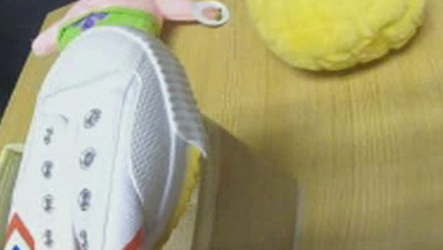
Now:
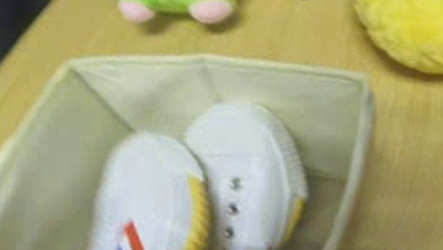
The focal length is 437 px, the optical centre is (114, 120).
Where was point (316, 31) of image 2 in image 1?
[235, 55]
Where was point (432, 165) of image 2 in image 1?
[381, 159]
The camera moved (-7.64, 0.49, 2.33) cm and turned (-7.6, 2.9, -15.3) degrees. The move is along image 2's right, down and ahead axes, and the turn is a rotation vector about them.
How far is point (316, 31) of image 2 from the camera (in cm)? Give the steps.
Match in image 1: (235, 55)
Lens distortion: too large to triangulate
Depth by eye ≈ 41.7 cm
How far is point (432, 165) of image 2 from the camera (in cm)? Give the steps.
Match in image 1: (381, 159)
Lens distortion: too large to triangulate
Depth by eye ≈ 28.1 cm
